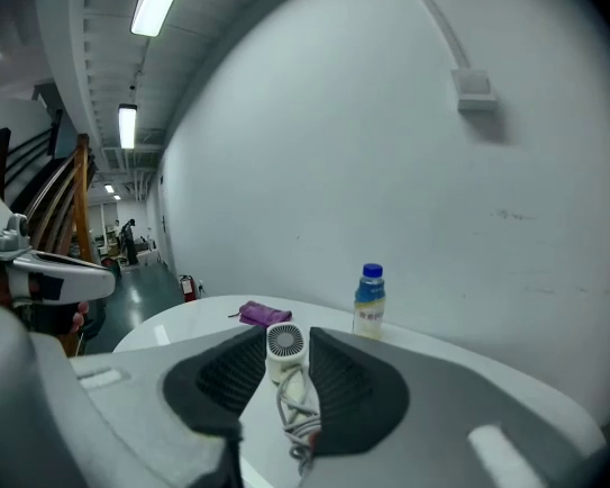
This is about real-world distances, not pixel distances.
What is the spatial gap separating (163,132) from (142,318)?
3201 mm

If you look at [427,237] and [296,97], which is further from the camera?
[296,97]

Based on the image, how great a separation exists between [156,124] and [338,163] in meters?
3.436

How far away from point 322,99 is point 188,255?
6.385ft

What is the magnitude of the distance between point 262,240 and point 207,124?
1085mm

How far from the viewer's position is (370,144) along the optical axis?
41.8 centimetres

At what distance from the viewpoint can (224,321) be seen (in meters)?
0.470

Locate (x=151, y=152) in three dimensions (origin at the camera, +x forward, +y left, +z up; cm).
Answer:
(237.8, 307.1, 187.6)

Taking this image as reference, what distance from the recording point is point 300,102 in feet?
1.695

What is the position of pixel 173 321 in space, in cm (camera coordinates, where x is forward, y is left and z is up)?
(43.2, 42.4, -25.5)

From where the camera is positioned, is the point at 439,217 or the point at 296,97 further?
the point at 296,97

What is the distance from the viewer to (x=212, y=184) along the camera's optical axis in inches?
40.56

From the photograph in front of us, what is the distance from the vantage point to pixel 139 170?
2.776 m

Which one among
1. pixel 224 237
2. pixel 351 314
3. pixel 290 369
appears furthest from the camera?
pixel 224 237

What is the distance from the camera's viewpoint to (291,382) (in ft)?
0.852

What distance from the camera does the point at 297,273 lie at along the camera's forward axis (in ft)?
2.160

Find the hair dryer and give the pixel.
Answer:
[284,350]

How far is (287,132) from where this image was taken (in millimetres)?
580
